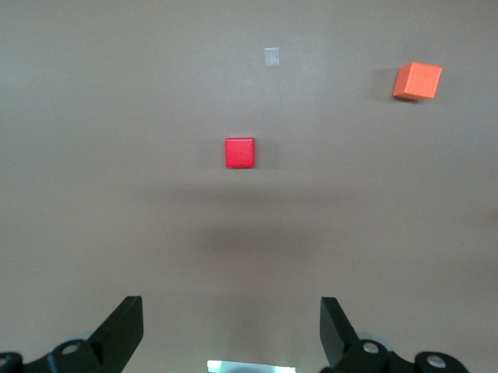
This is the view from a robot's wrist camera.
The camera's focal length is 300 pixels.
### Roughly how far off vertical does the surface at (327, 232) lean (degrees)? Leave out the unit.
90

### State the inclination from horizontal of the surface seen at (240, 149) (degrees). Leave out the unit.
2

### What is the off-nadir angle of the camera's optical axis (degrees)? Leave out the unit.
13

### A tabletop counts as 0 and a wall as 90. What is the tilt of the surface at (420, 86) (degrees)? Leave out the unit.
3

